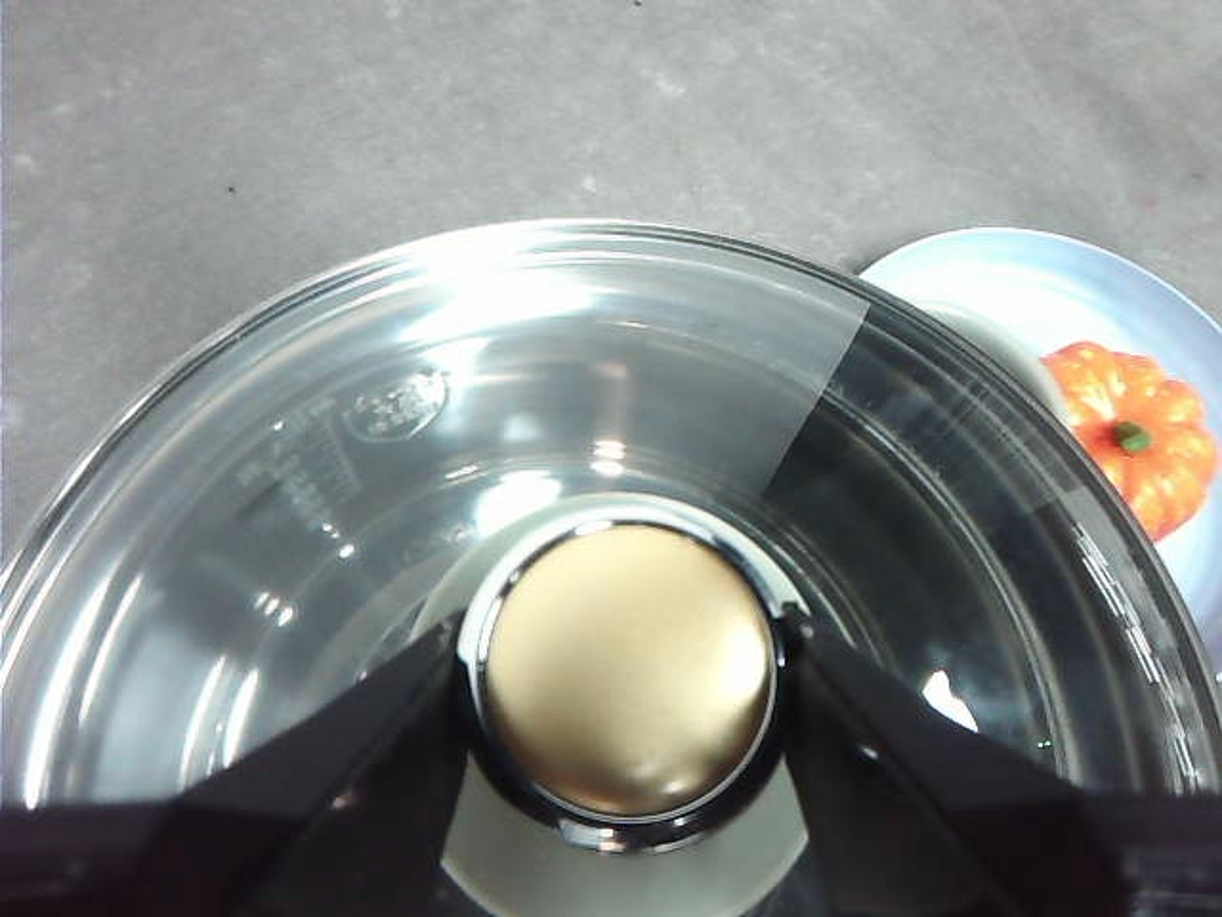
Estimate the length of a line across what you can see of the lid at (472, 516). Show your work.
True span ~ 21.2 cm
Edges: (49, 509), (1137, 529)
Apparent span = sqrt((1137 - 49)**2 + (529 - 509)**2) = 1088 px
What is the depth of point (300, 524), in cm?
19.4
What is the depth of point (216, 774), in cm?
8.4
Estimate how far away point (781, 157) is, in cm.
41.9
